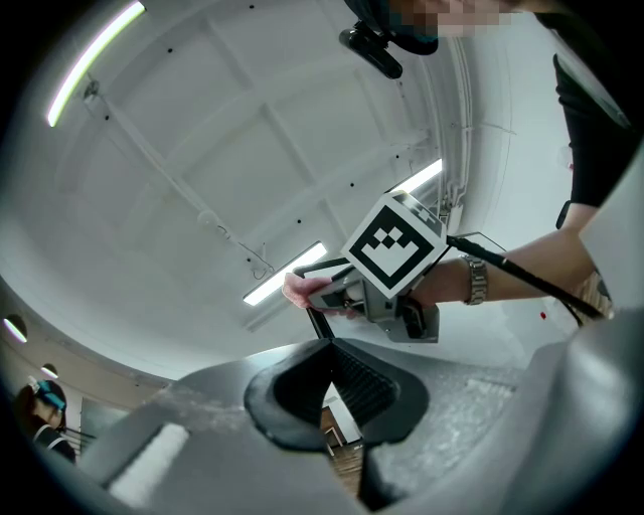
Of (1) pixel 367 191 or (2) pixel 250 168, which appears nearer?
(2) pixel 250 168

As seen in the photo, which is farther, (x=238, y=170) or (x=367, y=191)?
(x=367, y=191)

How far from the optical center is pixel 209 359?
1615 mm

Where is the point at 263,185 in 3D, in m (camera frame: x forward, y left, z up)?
(1.782, 0.846, 0.997)

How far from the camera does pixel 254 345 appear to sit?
2.57 m

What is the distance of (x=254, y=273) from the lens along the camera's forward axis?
7.672 ft

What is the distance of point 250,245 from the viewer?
2122 millimetres

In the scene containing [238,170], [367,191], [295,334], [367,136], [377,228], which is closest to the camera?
[377,228]

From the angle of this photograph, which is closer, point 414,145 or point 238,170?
point 238,170

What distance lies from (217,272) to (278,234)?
44.47 inches

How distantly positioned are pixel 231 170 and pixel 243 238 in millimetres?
954

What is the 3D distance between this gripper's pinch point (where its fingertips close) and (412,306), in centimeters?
10.2

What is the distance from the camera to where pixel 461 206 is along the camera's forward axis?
110.47 inches

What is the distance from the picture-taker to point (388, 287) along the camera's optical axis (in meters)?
0.13

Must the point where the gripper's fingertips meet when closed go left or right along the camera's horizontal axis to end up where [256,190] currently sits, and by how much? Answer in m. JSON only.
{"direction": "left", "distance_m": 0.947}

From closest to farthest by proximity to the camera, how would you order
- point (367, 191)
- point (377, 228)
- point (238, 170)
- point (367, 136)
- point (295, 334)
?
point (377, 228)
point (238, 170)
point (367, 136)
point (367, 191)
point (295, 334)

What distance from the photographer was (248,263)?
223.0cm

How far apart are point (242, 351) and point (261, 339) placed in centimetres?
62.4

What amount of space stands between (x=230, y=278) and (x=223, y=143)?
1.92 metres

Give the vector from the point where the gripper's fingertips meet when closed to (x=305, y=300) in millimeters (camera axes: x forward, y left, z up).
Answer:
(119, 43, -6)

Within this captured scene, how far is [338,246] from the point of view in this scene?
2837 mm

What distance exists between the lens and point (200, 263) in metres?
1.88

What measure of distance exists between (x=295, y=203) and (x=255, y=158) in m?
0.80

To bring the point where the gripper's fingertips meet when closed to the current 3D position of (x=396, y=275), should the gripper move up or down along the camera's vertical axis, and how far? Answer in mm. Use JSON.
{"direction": "up", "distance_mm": 41}

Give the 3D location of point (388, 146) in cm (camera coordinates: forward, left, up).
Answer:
(208.7, -101.9, 193.2)

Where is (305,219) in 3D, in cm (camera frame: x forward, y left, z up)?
(227.6, 34.5, 64.4)

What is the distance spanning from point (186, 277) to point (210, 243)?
2.395 ft
